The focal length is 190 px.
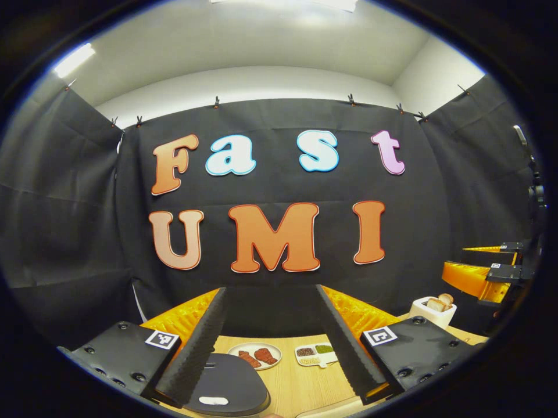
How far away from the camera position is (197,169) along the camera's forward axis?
80.8cm

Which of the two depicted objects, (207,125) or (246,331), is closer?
(246,331)

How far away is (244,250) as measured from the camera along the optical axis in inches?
27.69

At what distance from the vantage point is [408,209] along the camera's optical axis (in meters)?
0.658

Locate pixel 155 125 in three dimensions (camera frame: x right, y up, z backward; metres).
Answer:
(-0.789, 0.625, -0.895)

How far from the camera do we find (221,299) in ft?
0.391

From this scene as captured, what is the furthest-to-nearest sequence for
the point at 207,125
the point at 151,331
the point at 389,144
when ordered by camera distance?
the point at 207,125
the point at 389,144
the point at 151,331

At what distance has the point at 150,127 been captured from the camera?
895 millimetres

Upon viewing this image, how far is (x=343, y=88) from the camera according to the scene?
1107 millimetres

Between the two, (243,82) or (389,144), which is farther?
(243,82)

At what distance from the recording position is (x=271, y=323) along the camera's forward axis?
0.650 m

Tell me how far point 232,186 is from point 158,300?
0.880 m

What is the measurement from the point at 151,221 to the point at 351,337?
1008 millimetres

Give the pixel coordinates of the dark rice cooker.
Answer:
(226, 385)

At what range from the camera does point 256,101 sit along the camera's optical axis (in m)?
0.870

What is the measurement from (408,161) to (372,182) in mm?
269

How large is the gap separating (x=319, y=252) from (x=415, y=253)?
433 mm

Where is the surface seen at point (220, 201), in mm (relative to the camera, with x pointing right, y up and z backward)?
(-250, 38, -760)
